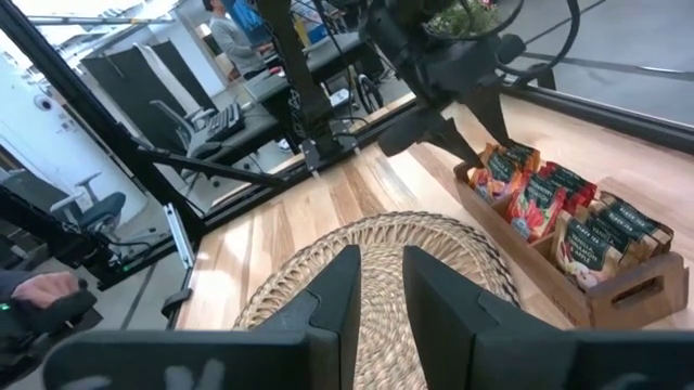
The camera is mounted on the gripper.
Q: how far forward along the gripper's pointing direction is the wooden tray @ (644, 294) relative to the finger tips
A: about 118 millimeters
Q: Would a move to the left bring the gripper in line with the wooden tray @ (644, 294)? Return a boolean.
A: false
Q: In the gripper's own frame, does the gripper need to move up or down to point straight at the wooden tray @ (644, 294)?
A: down
